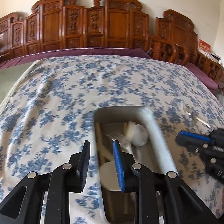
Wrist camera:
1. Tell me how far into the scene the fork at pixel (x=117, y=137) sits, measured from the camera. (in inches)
9.7 in
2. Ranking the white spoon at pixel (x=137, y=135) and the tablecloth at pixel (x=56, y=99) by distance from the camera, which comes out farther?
the tablecloth
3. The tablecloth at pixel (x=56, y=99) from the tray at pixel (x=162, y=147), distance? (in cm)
29.6 cm
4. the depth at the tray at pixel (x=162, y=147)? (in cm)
19.3 cm
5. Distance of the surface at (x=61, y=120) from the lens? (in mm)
264 mm
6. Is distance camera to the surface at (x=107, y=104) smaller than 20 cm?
no
